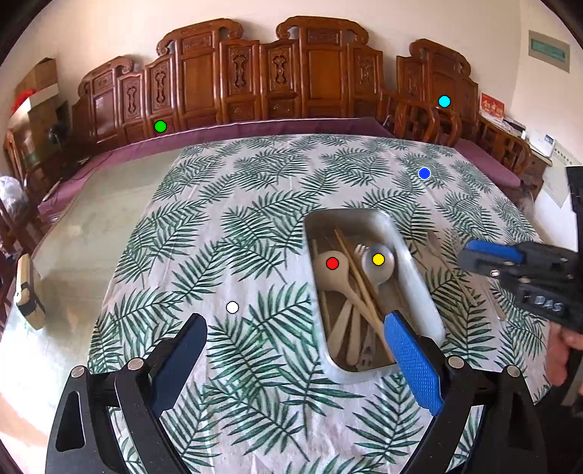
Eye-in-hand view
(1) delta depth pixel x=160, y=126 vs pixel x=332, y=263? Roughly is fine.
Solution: 86 centimeters
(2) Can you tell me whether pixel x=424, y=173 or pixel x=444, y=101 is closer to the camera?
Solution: Pixel x=424, y=173
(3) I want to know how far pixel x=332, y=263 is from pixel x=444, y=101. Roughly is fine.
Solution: 156 centimeters
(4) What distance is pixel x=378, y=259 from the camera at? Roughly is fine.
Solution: 27 centimeters
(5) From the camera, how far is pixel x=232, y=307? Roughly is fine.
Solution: 26 centimeters
